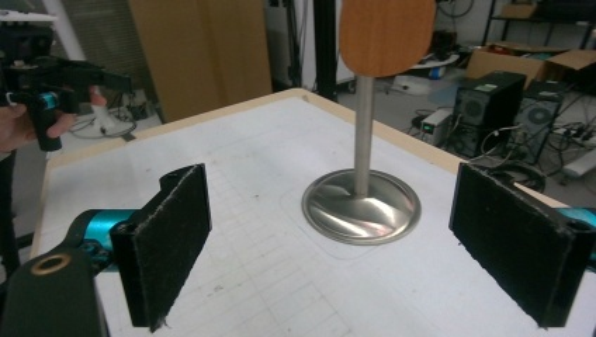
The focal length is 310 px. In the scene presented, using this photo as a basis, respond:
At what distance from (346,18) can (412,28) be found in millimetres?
50

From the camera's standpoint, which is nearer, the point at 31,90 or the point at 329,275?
the point at 329,275

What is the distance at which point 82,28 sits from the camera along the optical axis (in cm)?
204.6

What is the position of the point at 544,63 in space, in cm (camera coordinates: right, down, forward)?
(161.7, -68.3, 198.6)

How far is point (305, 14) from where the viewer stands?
143.8 cm

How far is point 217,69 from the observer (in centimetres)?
190.0

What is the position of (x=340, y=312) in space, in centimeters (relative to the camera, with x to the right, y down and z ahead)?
(3.8, 12.7, 26.8)

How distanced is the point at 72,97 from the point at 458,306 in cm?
43.3

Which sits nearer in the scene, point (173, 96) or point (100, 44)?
point (173, 96)

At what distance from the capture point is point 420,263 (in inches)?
12.01

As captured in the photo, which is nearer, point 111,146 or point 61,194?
point 61,194

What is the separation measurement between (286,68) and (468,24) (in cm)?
200.2

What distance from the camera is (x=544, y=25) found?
2.53 meters

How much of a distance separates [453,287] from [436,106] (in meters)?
2.24

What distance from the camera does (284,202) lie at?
40.2 centimetres

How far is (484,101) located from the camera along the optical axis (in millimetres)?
1450

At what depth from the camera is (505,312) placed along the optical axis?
0.26 m
